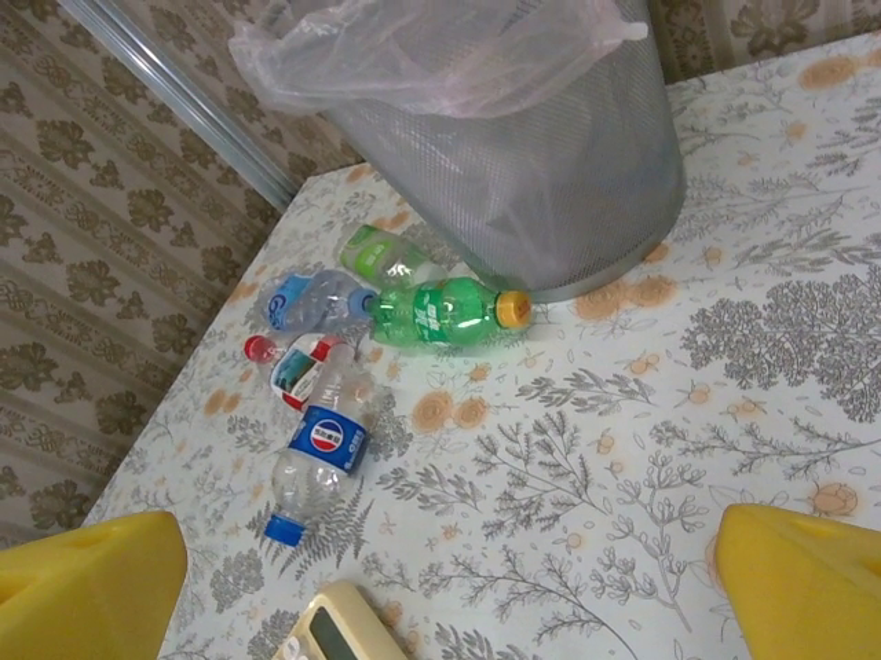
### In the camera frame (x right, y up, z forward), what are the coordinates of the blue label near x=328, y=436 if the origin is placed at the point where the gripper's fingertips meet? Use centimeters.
(-10.0, -5.5, 36.3)

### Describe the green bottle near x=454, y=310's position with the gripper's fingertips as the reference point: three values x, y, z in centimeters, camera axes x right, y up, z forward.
(0.8, 5.2, 35.8)

